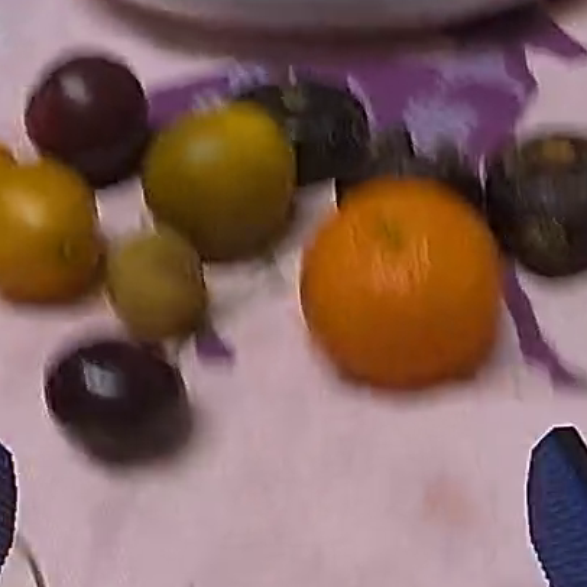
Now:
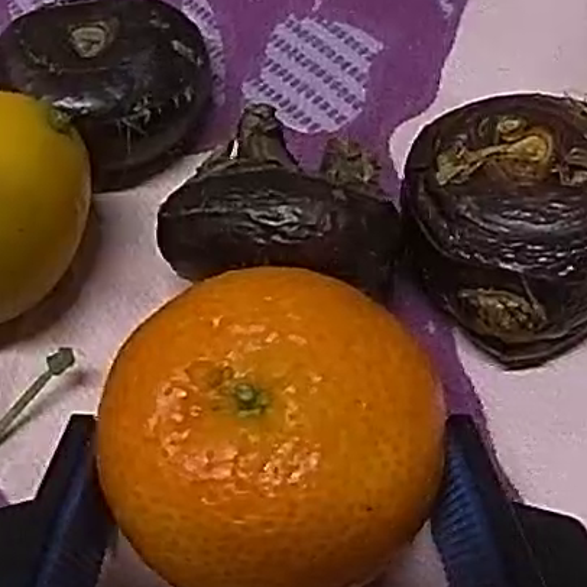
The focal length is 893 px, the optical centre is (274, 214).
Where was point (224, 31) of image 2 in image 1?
[375, 108]
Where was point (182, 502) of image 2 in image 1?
[353, 288]
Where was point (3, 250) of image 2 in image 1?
[245, 194]
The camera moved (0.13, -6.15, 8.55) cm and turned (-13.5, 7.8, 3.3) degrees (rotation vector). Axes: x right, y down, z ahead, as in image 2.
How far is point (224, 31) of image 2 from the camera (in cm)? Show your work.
Same point in image 1: (375, 108)
Lens distortion: small
With the camera's turn undone = (375, 108) rotated by (13.5, -7.8, -3.3) degrees = (242, -117)
Shift in y = -117 − 31 = -148 px
Pixels from centre = -117 − 214 = -331 px
Depth = (focal length × move down − pixels from centre × move ahead) / shift = (893 × (-6.15) − (-331) × 8.55) / (-148) = (-5491.95 − (-2830.05)) / (-148) = -2661.9 / (-148) = 18.0 cm
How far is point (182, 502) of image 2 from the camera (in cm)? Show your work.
Same point in image 1: (353, 288)
Lens distortion: too large to triangulate
Depth by eye ≈ 9.8 cm
